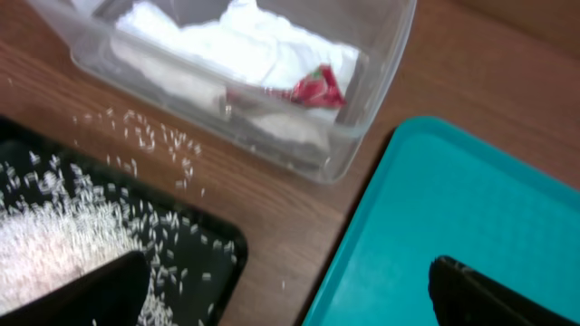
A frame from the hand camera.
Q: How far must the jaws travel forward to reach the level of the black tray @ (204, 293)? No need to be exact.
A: 4 inches
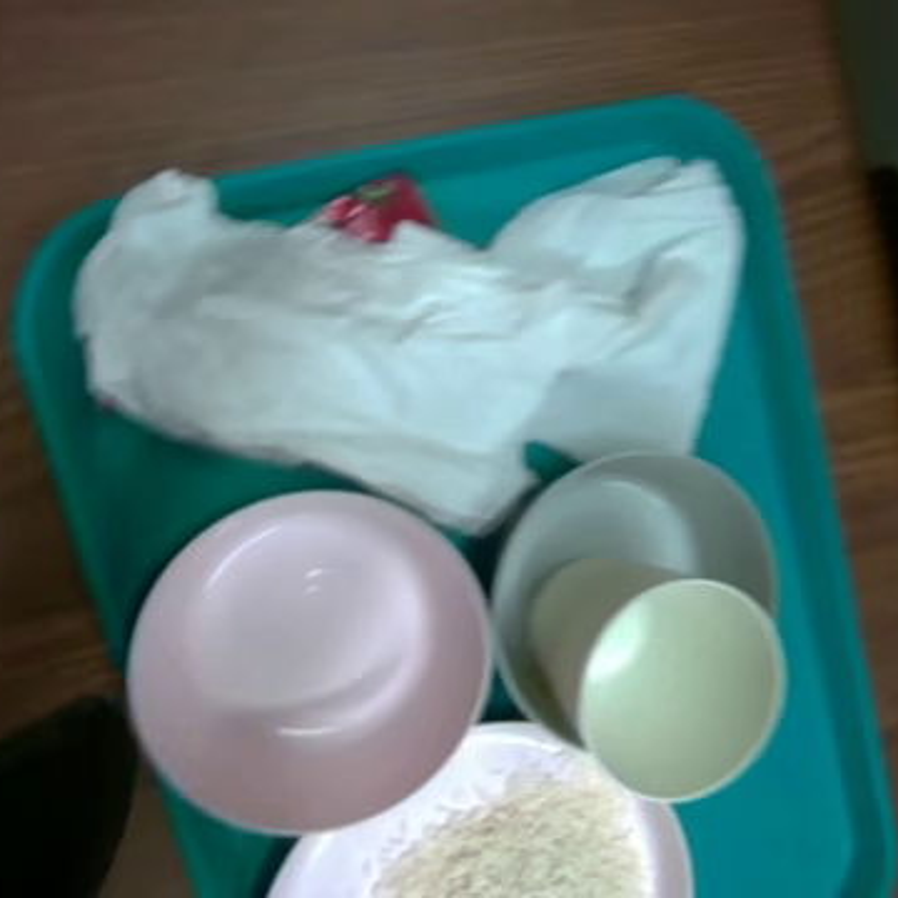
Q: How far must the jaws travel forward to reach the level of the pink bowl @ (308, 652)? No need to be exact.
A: 7 inches
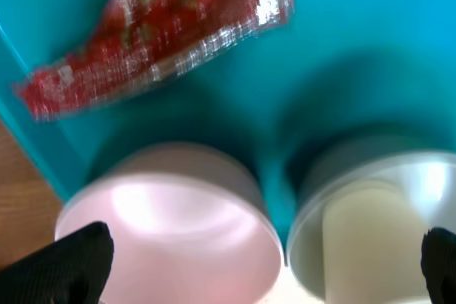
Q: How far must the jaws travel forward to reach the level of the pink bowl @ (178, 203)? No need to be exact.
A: 4 inches
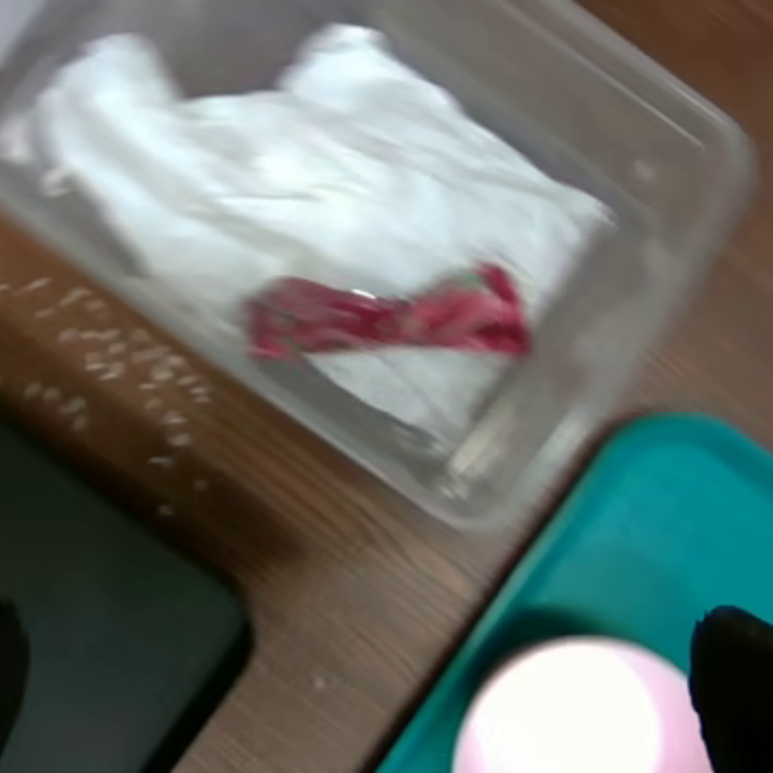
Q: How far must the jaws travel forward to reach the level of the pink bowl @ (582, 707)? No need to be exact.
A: 6 inches
